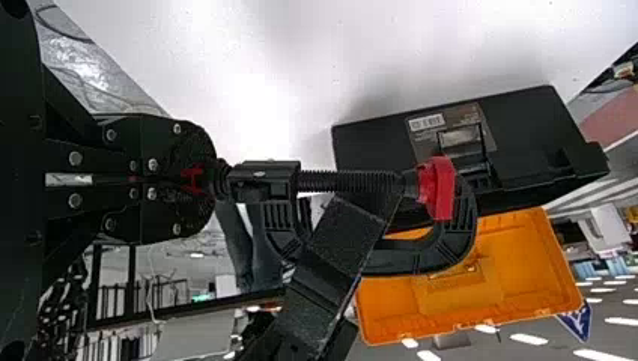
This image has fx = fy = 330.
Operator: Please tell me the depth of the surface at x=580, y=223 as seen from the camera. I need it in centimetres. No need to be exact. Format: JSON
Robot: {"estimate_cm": 720}
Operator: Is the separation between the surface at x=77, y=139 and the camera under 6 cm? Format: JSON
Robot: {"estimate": false}
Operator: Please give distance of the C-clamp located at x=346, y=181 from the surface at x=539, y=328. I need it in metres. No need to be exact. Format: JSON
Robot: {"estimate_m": 7.22}
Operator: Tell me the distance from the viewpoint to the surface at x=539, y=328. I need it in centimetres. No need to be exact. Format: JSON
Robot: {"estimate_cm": 569}
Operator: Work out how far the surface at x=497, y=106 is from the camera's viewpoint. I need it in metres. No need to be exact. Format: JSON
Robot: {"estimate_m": 0.46}
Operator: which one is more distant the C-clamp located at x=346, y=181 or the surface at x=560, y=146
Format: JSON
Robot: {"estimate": "surface at x=560, y=146"}
